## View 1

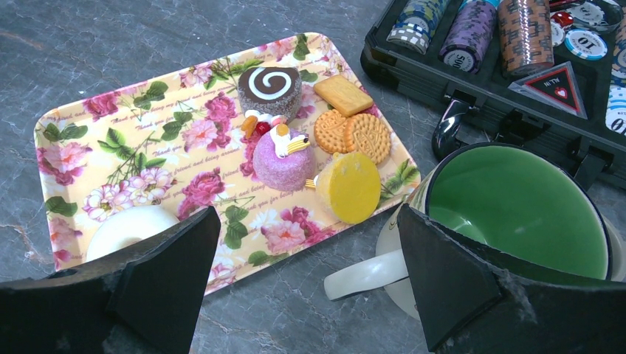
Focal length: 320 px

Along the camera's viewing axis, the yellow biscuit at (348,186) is 247 millimetres out.
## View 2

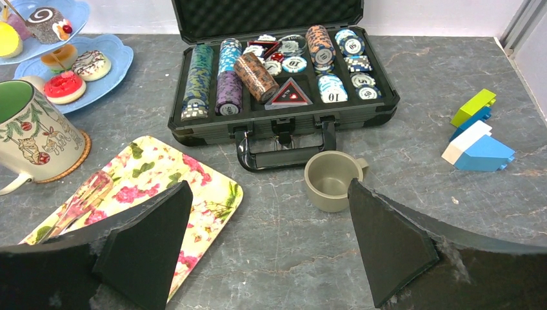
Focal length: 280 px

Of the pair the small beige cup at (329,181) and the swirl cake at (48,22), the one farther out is the swirl cake.
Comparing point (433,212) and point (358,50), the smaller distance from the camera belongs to point (433,212).
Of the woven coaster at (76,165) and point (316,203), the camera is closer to point (316,203).
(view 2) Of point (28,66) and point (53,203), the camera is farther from point (28,66).
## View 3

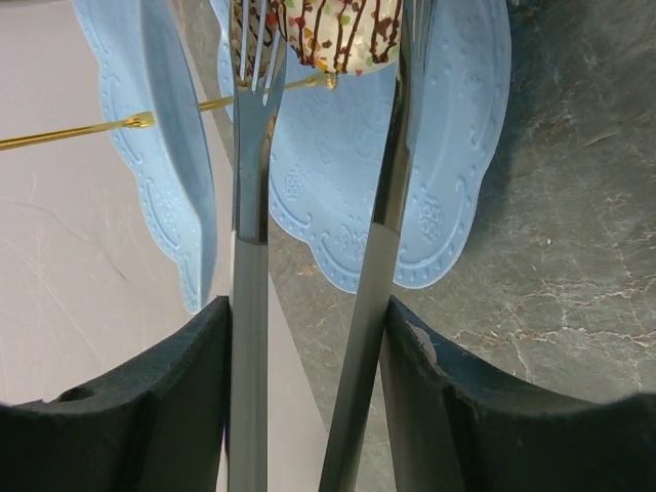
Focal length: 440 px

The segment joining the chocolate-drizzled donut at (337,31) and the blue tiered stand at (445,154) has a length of 94 millimetres.
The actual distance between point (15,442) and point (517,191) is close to 185 millimetres.
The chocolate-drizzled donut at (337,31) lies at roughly 125 millimetres from the camera.
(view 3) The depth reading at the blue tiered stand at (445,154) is 203 millimetres.
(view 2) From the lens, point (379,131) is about 422 millimetres away.
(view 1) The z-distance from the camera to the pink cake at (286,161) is 262 millimetres.
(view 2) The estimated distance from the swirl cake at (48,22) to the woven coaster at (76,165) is 240 millimetres.
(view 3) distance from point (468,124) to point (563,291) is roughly 79 millimetres
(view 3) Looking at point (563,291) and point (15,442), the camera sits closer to point (15,442).
